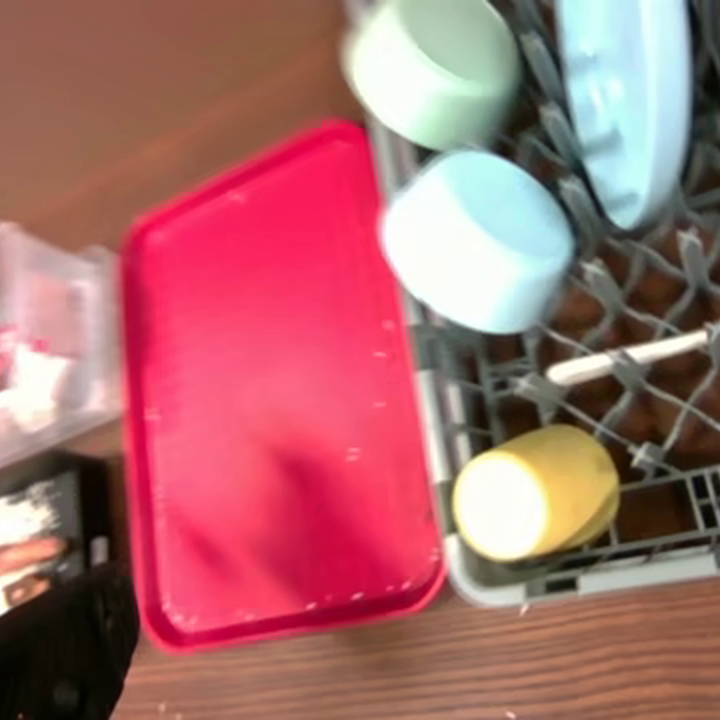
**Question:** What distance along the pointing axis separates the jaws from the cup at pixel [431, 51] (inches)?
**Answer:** 14.7 inches

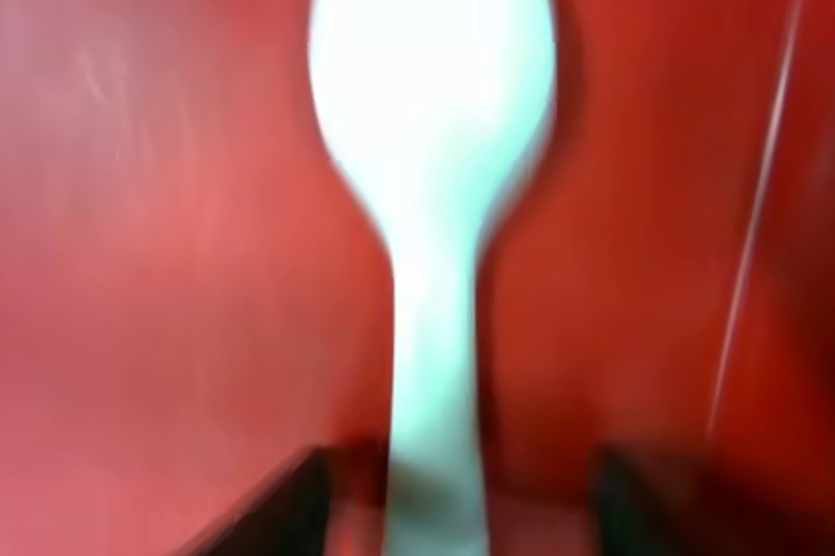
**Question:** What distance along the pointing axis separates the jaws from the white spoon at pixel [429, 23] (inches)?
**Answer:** 0.9 inches

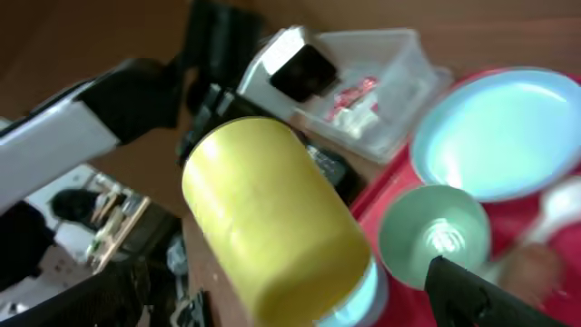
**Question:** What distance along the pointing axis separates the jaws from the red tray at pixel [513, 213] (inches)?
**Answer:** 7.4 inches

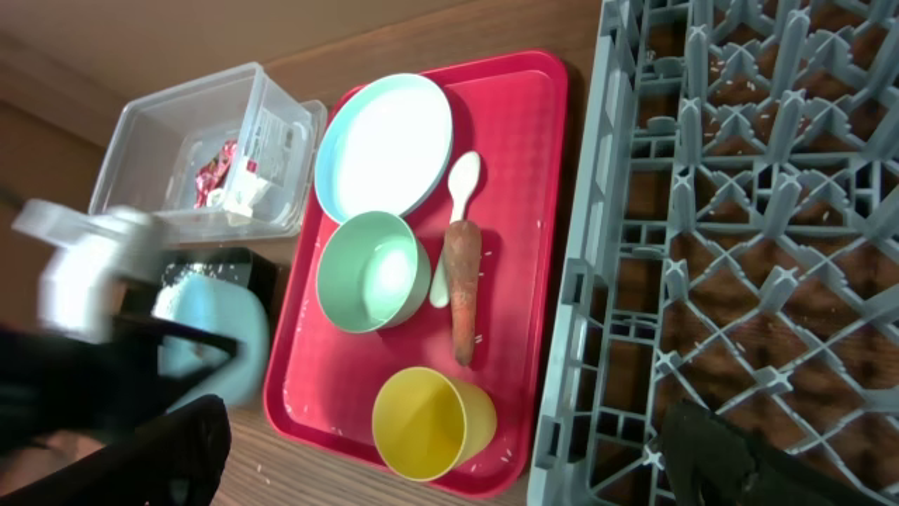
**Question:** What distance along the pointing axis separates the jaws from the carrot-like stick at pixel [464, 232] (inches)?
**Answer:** 11.9 inches

